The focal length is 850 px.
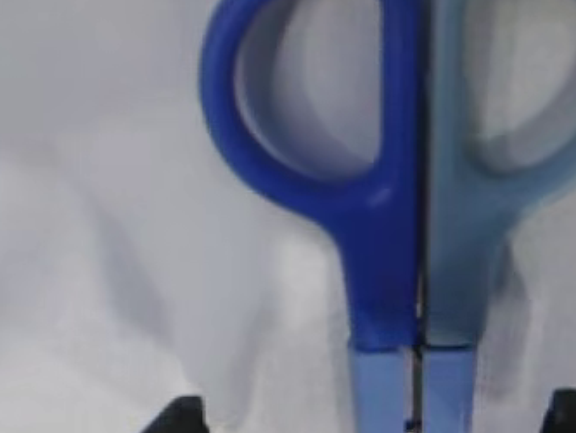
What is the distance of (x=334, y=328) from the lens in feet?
0.405

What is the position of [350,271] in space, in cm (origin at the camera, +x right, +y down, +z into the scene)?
(0.8, 0.7, 11.3)

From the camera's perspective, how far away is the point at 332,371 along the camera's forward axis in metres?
0.127

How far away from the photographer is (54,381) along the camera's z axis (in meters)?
0.132

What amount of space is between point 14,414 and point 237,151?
0.060 meters

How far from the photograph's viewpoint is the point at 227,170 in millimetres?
114

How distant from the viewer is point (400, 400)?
121mm

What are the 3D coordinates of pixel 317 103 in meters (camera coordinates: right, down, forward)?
(0.004, -0.014, 0.108)

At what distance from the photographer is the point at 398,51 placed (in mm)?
101

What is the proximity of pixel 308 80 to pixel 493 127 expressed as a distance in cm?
2.4

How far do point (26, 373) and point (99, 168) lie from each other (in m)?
0.036

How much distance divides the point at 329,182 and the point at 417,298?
20 mm

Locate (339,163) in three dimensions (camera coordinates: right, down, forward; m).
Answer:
(0.007, -0.007, 0.111)

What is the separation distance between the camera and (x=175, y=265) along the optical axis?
121 mm

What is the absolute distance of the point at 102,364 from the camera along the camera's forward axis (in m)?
0.130

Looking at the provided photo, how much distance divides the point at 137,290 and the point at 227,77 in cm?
3.6

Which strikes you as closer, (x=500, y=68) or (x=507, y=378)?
(x=500, y=68)

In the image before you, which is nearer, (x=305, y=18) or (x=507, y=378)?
(x=305, y=18)

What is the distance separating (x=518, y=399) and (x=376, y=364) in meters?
0.025

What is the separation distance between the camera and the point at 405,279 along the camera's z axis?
0.368 feet
